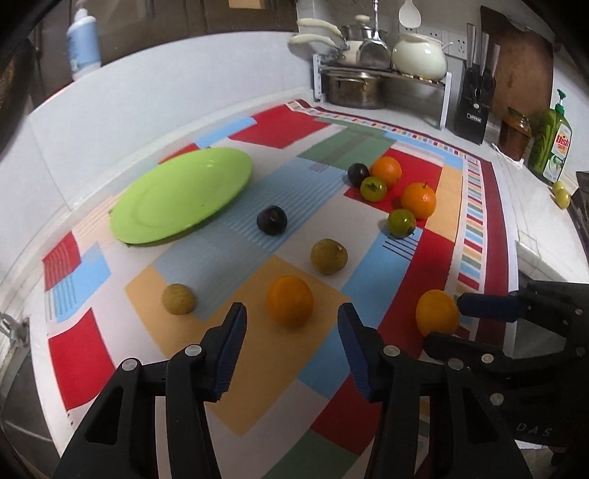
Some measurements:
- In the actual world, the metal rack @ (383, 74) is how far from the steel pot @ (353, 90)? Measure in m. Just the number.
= 0.102
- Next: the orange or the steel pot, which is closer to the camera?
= orange
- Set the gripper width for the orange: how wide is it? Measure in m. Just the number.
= 0.034
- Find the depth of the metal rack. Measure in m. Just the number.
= 0.422
